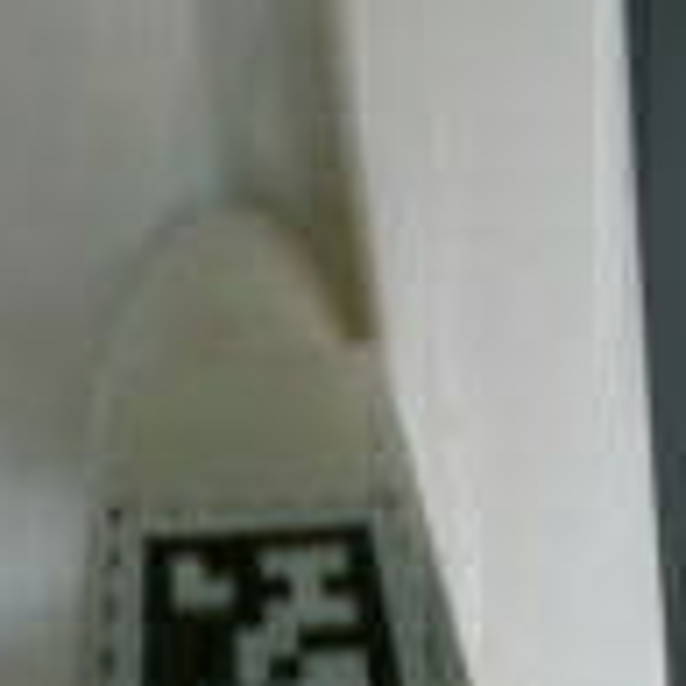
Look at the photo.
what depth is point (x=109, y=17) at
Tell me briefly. The camera's distance to point (x=109, y=17) comes out to 0.137 meters.
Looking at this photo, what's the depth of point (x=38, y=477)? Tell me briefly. Point (x=38, y=477) lies at roughly 0.148 meters from the camera.
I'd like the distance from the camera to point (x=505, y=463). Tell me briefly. Point (x=505, y=463) has a depth from the camera of 0.128 meters.
